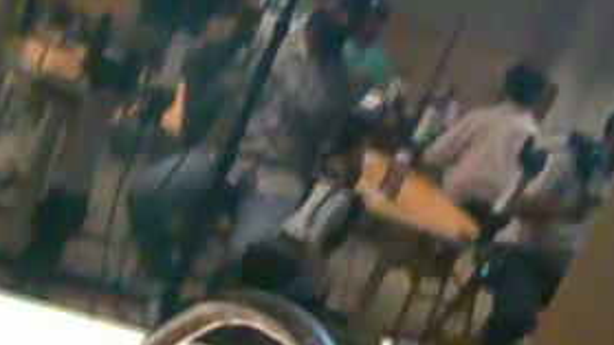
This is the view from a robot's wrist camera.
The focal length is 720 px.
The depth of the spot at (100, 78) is 21 inches.
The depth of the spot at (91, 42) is 21 inches.
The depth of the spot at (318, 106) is 22 inches.
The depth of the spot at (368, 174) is 23 inches.
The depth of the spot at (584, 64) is 23 inches.
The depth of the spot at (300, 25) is 21 inches.
